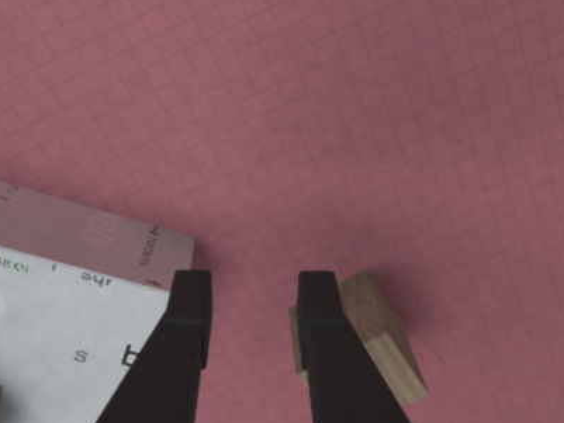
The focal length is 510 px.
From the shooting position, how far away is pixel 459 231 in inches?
8.62

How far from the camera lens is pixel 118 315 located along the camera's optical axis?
18.0 centimetres

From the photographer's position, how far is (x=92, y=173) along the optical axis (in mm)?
195

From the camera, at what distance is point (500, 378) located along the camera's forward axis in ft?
0.867

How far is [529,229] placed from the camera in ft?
0.725

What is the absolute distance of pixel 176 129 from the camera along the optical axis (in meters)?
0.188

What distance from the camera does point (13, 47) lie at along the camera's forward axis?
0.555 feet

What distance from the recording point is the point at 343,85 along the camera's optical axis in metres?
0.184

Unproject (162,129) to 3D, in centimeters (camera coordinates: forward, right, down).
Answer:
(18.8, -4.5, -3.1)

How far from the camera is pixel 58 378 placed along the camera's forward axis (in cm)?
19.3
